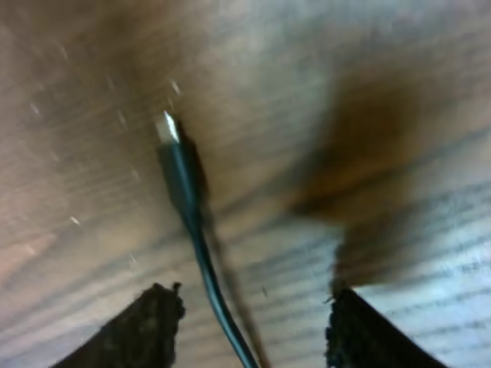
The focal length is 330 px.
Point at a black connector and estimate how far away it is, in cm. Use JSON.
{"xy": [177, 152], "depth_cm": 9.9}
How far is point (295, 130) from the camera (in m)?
0.093
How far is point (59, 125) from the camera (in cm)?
11.3
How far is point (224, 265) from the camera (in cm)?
11.5
